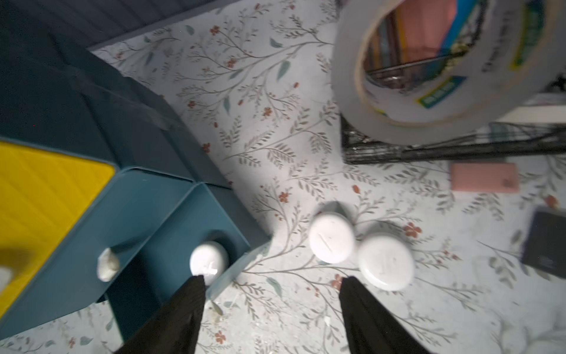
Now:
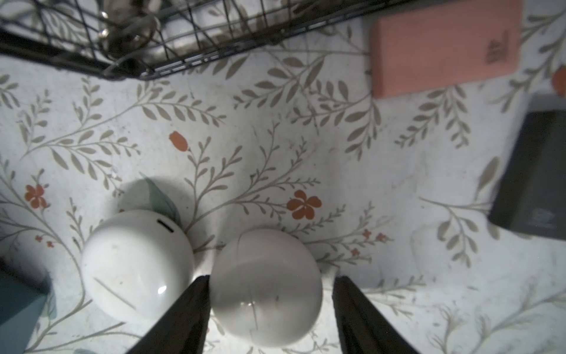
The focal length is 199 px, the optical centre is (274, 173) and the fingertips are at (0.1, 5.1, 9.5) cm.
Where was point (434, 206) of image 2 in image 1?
[486, 247]
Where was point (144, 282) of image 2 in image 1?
[341, 240]
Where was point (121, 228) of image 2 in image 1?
[333, 215]
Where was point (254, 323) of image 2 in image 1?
[382, 271]
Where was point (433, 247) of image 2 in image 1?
[487, 270]
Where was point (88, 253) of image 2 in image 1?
[316, 222]
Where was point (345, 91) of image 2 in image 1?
[437, 185]
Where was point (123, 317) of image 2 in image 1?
[322, 255]
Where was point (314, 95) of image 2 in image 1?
[422, 183]
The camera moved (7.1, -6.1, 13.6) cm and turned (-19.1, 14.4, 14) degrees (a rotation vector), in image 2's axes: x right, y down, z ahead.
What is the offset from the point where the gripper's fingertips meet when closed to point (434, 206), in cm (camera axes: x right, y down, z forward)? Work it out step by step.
Match in image 1: (486, 247)
Lens distortion: small, but non-square pixels can throw off triangulation
Depth by eye ≈ 8.7 cm
Right of the camera = (x − centre x) × depth ÷ focal length = (434 − 274) × 8.7 ÷ 199 = 7.0 cm
Down from the camera = (y − centre y) × depth ÷ focal length = (206 − 173) × 8.7 ÷ 199 = 1.4 cm
Offset = (right, down, depth) − fingertips = (7.0, 1.4, 8.7) − (0.1, 5.1, 9.5) = (6.9, -3.7, -0.8) cm
If I closed now, would that point be between the fingertips? no
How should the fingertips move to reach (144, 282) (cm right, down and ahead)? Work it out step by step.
Match in image 1: (341, 240)
Lens distortion: small
Corrected for the turn = (341, 240) rotated by (19.1, -14.4, -14) degrees = (292, 159)
Shift in x = 292 − 144 = 148 px
Pixels from centre = 292 − 274 = 18 px
Depth = (focal length × move right − pixels from centre × move ahead) ÷ shift = (199 × 7.1 − 18 × 13.6) ÷ 148 = (1412.9 − 244.8) ÷ 148 = 1168.1 ÷ 148 = 7.9 cm
Right of the camera ≈ -5.2 cm
Down from the camera ≈ 4.0 cm
Offset = (right, down, depth) − fingertips = (-5.2, 4.0, 7.9) − (0.1, 5.1, 9.5) = (-5.3, -1.1, -1.6) cm
If I closed now, would that point be between the fingertips? no
